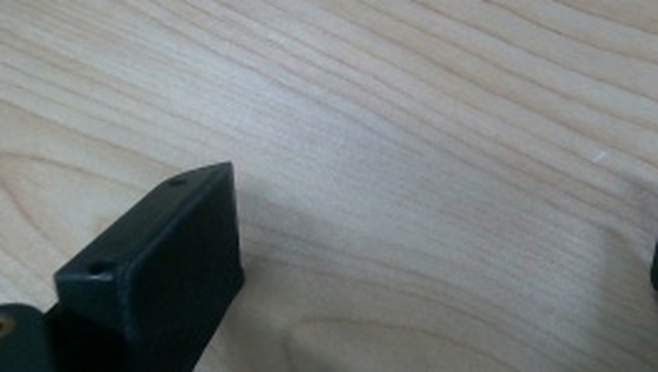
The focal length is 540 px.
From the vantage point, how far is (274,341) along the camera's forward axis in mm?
105

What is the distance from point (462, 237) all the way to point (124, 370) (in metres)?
0.066

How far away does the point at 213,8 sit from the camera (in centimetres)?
14.1

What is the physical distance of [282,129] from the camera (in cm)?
12.4

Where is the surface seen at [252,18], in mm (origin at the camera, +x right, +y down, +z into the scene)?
(-19, -43, 138)

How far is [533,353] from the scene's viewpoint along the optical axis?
0.317 feet

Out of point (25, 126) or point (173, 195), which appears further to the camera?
point (25, 126)

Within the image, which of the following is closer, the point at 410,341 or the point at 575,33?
the point at 410,341

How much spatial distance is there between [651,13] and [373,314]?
10.2cm

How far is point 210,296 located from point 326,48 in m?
0.071

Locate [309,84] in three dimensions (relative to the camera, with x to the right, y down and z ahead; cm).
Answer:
(-0.4, -2.4, 12.8)

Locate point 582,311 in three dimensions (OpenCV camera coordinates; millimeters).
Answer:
(49, 24, 99)

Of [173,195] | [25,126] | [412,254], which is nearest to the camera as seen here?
[173,195]

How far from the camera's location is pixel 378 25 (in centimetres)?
13.3

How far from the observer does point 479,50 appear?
0.126 metres

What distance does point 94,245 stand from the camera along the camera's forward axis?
70 mm

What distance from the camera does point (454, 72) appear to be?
0.409 ft

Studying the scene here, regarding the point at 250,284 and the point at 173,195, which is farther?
the point at 250,284

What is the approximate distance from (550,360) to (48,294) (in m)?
0.099

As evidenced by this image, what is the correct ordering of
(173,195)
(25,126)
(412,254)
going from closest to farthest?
(173,195), (412,254), (25,126)

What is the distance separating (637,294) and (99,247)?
93mm

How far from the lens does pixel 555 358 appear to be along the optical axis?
0.096 m

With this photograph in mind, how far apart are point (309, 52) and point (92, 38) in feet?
0.180
